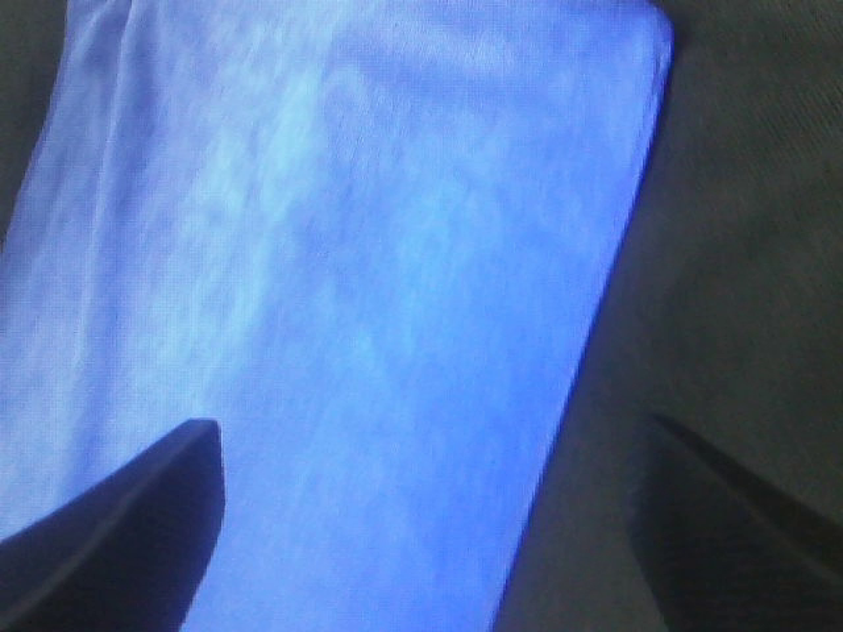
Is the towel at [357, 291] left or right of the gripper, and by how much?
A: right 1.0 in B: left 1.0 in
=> B
